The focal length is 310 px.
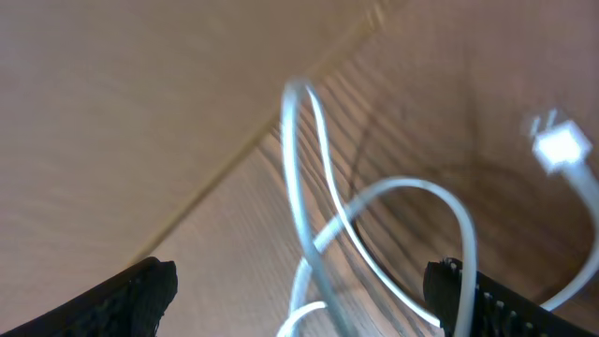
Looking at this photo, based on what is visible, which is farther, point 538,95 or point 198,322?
point 198,322

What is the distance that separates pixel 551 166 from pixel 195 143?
19.7 cm

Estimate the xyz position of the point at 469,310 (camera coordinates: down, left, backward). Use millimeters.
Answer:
(37, -44, -78)

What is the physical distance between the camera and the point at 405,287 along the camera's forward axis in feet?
0.474

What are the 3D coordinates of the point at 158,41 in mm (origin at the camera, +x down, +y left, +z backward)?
(-65, 73, -153)

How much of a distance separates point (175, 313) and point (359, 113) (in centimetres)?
18.9

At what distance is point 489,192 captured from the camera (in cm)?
13.9

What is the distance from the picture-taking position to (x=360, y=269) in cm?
15.8

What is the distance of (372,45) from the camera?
19.9 centimetres

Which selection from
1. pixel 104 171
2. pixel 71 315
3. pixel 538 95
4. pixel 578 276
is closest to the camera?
pixel 71 315

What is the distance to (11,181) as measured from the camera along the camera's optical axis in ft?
0.553

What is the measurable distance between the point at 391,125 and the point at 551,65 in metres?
0.078

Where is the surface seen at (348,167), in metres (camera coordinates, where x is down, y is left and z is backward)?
(-0.001, -0.028, -0.180)

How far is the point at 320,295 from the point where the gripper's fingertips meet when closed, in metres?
0.079

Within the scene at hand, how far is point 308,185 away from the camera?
0.191 meters

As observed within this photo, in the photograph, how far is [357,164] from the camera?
178 mm

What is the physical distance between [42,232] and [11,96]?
10.6 centimetres

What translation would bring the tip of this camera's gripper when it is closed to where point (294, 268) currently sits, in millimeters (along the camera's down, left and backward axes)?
(24, 3, -83)

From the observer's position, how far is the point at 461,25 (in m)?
0.171

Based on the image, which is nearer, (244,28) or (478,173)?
(478,173)

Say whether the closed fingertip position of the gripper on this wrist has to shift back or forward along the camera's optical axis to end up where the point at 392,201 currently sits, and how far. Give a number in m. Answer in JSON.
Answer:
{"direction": "forward", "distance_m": 0.065}

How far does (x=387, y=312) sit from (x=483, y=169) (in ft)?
0.268

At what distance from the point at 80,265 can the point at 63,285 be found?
2.9cm

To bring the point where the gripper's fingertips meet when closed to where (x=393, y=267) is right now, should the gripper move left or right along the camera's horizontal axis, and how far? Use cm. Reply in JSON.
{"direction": "right", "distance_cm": 4.7}

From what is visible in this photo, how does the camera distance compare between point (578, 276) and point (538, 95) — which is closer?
point (578, 276)

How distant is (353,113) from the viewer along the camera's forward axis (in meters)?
0.190

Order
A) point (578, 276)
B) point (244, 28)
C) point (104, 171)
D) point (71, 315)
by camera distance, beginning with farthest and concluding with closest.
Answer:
point (104, 171)
point (244, 28)
point (578, 276)
point (71, 315)
